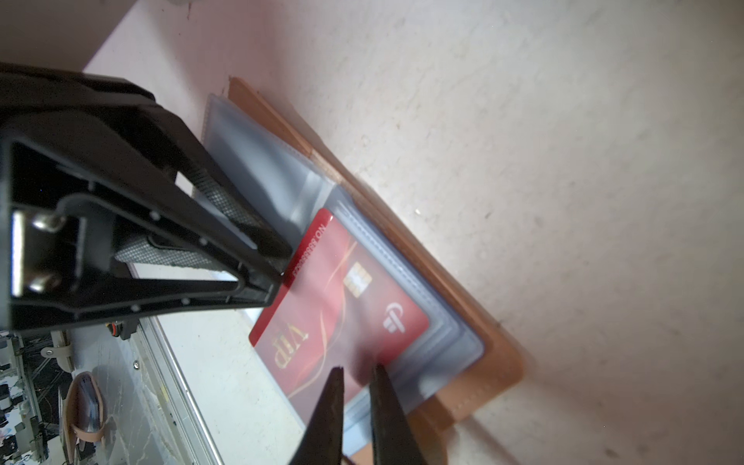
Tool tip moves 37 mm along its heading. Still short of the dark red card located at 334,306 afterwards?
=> Nope.
